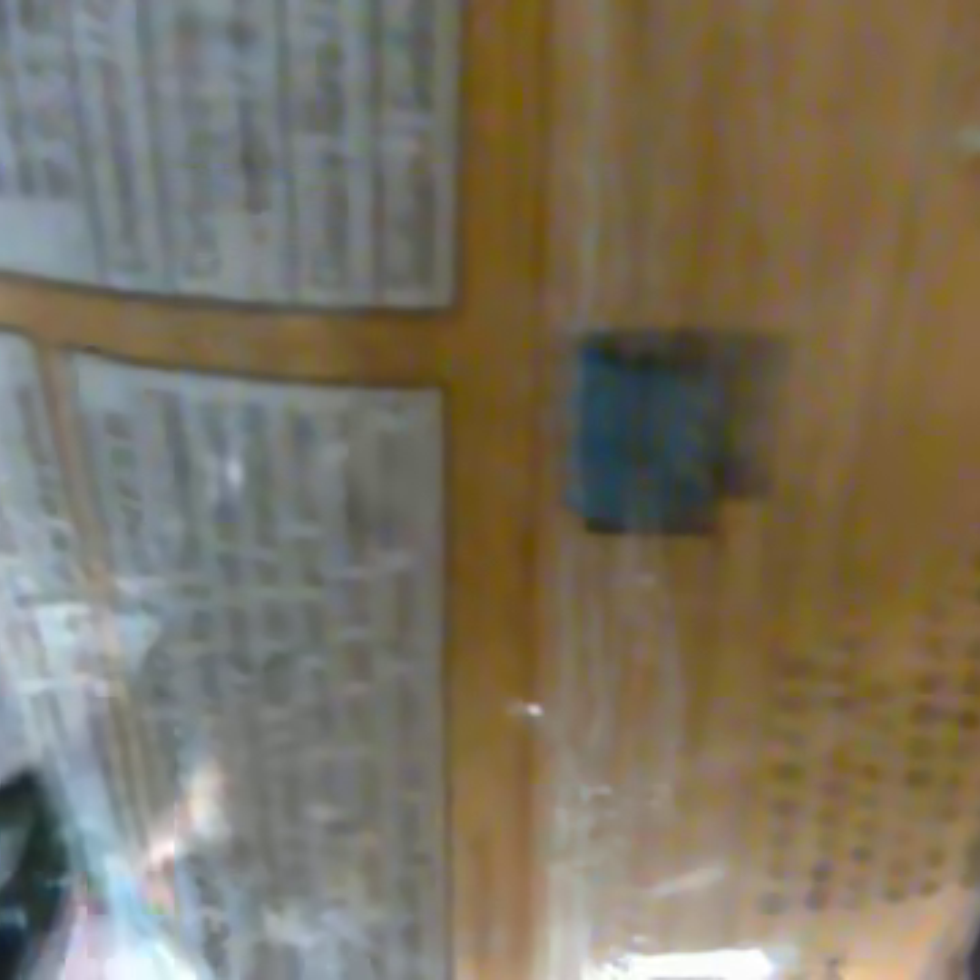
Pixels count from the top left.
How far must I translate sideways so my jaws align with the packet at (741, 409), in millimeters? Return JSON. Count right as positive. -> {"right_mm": 10}
